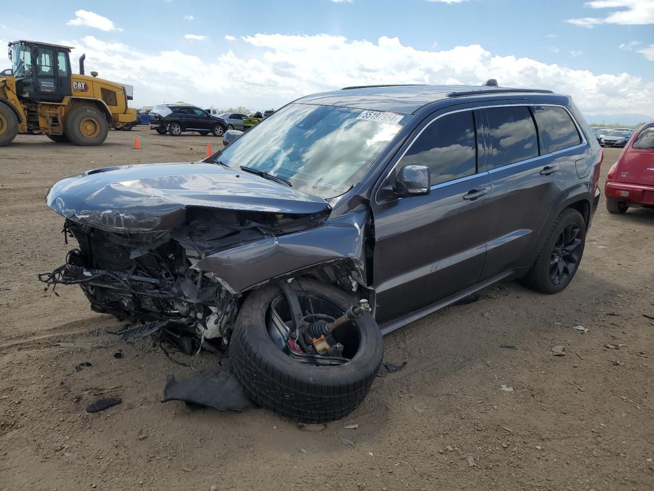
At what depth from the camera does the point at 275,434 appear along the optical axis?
2.88 m

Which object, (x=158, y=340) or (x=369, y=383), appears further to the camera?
(x=158, y=340)

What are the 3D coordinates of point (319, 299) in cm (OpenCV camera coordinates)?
(-5, 34, 317)

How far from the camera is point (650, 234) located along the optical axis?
807 cm

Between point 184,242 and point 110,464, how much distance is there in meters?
1.20

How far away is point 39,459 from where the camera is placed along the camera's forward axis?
102 inches

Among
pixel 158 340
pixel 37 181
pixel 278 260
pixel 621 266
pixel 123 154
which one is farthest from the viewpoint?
pixel 123 154

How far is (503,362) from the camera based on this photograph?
3869 millimetres

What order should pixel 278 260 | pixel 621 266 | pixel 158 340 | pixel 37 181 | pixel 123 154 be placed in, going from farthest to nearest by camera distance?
1. pixel 123 154
2. pixel 37 181
3. pixel 621 266
4. pixel 158 340
5. pixel 278 260

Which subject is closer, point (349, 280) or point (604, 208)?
point (349, 280)

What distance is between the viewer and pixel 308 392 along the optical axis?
278cm

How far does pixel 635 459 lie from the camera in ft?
9.28

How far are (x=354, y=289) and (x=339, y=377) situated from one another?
2.19 feet

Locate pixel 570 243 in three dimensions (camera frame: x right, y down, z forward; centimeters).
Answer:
(250, -2, 520)

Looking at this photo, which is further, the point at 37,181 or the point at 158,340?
the point at 37,181

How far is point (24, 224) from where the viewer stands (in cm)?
683

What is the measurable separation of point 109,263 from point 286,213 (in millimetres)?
1212

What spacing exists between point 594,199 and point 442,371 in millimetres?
2896

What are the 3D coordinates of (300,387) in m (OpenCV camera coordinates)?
(-0.15, 0.77, 2.76)

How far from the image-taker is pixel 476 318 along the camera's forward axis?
4.57 metres

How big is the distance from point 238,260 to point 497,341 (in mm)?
2477

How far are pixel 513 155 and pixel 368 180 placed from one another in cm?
167

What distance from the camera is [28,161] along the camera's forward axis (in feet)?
41.7
